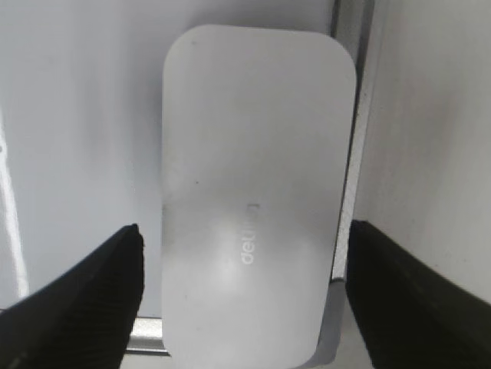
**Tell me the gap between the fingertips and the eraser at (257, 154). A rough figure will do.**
3 centimetres

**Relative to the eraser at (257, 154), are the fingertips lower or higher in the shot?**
lower

